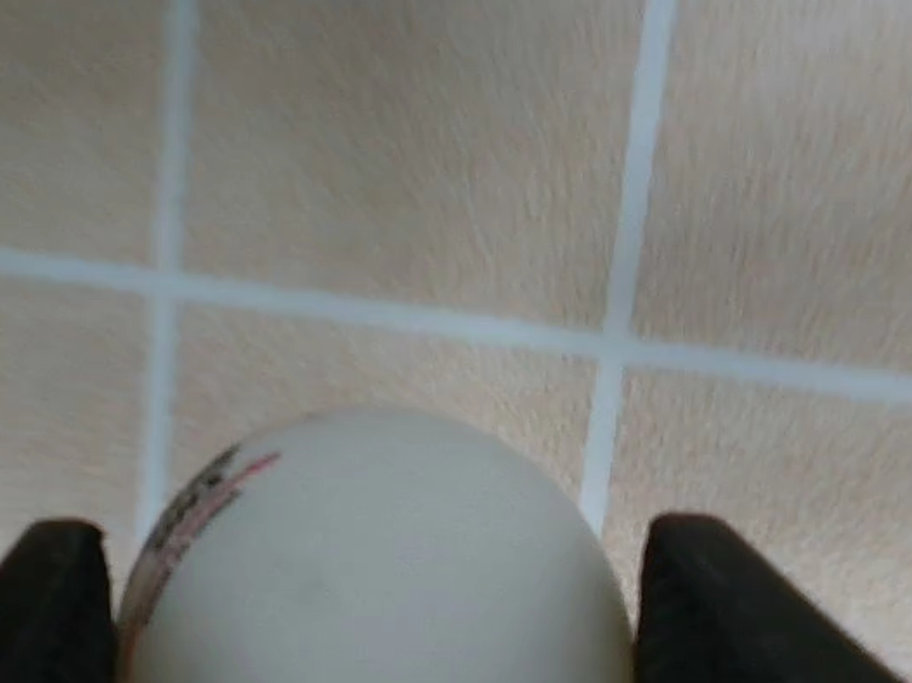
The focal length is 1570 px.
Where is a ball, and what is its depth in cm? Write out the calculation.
Position in the image: (373, 657)
Opposite edges: (120, 617), (626, 617)
Size in the image = 626 - 120 = 506 px
Real size ~ 3.7 cm
Depth = focal length * real size / size in the image = 1570 * 3.7 / 506 = 11.5 cm
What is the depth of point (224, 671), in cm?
10.6
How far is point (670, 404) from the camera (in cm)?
16.0
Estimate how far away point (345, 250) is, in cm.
16.2
